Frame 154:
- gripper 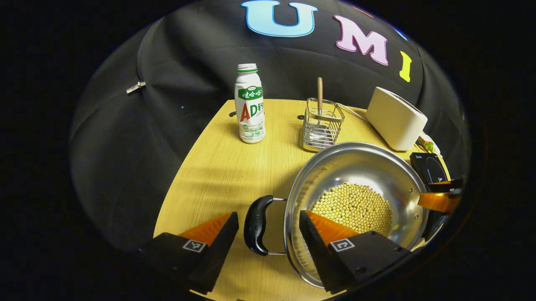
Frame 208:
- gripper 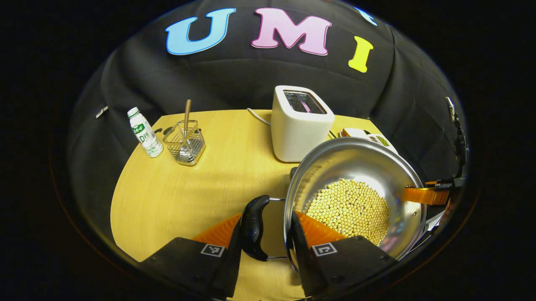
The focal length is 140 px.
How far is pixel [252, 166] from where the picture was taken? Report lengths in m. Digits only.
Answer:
0.361
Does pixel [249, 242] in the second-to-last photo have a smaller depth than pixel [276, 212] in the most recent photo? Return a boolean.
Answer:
true
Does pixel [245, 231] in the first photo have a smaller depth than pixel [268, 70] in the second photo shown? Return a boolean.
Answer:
true
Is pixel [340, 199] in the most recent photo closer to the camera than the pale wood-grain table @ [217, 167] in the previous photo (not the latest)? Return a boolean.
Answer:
true
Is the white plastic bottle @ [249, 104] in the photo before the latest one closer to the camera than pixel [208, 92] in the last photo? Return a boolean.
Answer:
true
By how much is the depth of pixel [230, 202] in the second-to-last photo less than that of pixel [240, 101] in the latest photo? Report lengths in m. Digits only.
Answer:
0.432
